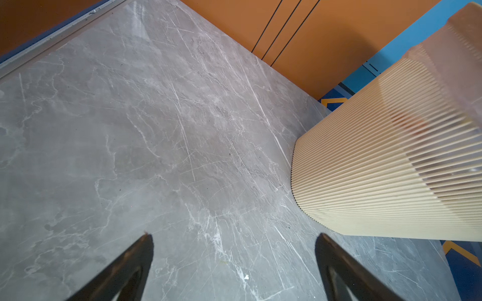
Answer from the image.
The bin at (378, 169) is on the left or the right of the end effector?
Right

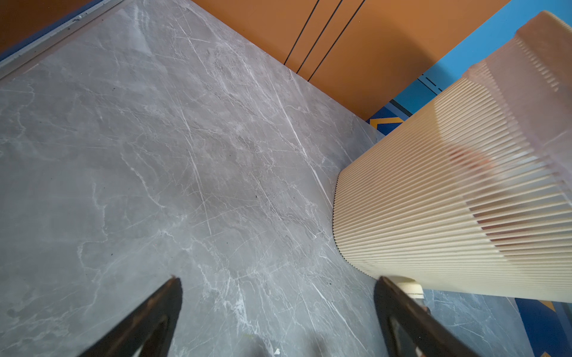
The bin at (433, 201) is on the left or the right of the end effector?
Right

